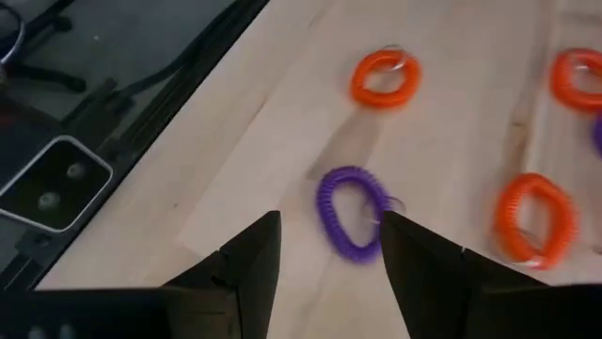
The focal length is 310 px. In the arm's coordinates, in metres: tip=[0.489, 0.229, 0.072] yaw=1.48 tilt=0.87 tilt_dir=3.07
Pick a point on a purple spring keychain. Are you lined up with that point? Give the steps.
Purple spring keychain: at (348, 174)
Spot straight below the gripper: (327, 264)
Gap right in the image ≈ 0.014 m
Gap up in the image ≈ 0.054 m
Image right, in the arm's axes = (cos(yaw), sin(yaw)) = (cos(1.48), sin(1.48)) = (0.091, 0.996)
Image up, in the arm's axes = (-sin(yaw), cos(yaw)) = (-0.996, 0.091)
Move = gap right × image right + gap up × image up = 0.014 × (0.091, 0.996) + 0.054 × (-0.996, 0.091) = (-0.053, 0.019) m
Target = tip + move = (0.489, 0.229) + (-0.053, 0.019) = (0.436, 0.248) m
Length of the move = √((-0.053)² + 0.019²) = 0.056 m
Lined up (within 0.02 m)? 0.056 ≥ 0.02, so no
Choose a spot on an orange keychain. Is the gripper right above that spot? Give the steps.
Orange keychain: at (574, 57)
Spot straight below the gripper: (327, 264)
Gap right in the image ≈ 0.197 m
Gap up in the image ≈ 0.155 m
Image right, in the arm's axes = (cos(yaw), sin(yaw)) = (cos(1.48), sin(1.48)) = (0.091, 0.996)
Image up, in the arm's axes = (-sin(yaw), cos(yaw)) = (-0.996, 0.091)
Move = gap right × image right + gap up × image up = 0.197 × (0.091, 0.996) + 0.155 × (-0.996, 0.091) = (-0.136, 0.210) m
Target = tip + move = (0.489, 0.229) + (-0.136, 0.210) = (0.353, 0.439) m
Length of the move = √((-0.136)² + 0.210²) = 0.250 m
Lined up (within 0.02 m)? 0.250 ≥ 0.02, so no
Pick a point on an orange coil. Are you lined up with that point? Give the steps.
Orange coil: at (530, 184)
Spot straight below the gripper: (327, 264)
Gap right in the image ≈ 0.124 m
Gap up in the image ≈ 0.045 m
Image right, in the arm's axes = (cos(yaw), sin(yaw)) = (cos(1.48), sin(1.48)) = (0.091, 0.996)
Image up, in the arm's axes = (-sin(yaw), cos(yaw)) = (-0.996, 0.091)
Move = gap right × image right + gap up × image up = 0.124 × (0.091, 0.996) + 0.045 × (-0.996, 0.091) = (-0.034, 0.128) m
Target = tip + move = (0.489, 0.229) + (-0.034, 0.128) = (0.455, 0.357) m
Length of the move = √((-0.034)² + 0.128²) = 0.132 m
Lined up (within 0.02 m)? 0.132 ≥ 0.02, so no
